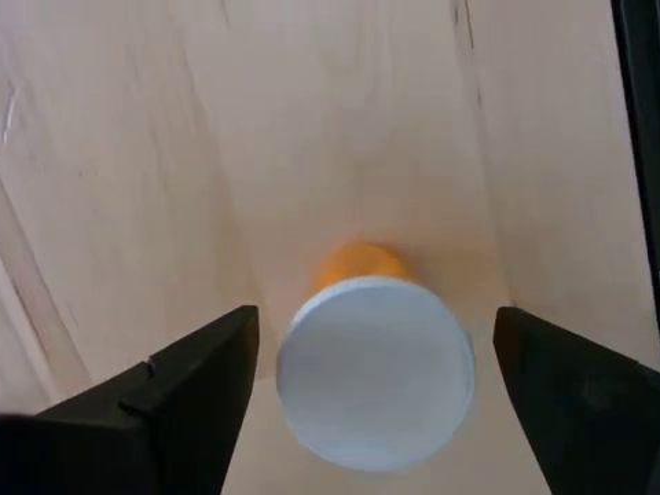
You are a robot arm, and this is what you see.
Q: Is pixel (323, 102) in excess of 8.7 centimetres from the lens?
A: Yes.
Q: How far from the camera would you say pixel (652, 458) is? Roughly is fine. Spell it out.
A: Six centimetres.
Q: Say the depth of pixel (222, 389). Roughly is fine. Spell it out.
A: Eight centimetres.
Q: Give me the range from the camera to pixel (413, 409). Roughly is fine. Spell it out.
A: Ten centimetres.
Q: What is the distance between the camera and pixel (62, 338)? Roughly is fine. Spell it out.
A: Eighteen centimetres.
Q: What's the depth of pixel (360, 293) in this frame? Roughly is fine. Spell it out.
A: Ten centimetres.
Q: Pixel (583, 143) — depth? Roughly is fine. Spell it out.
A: Sixteen centimetres.
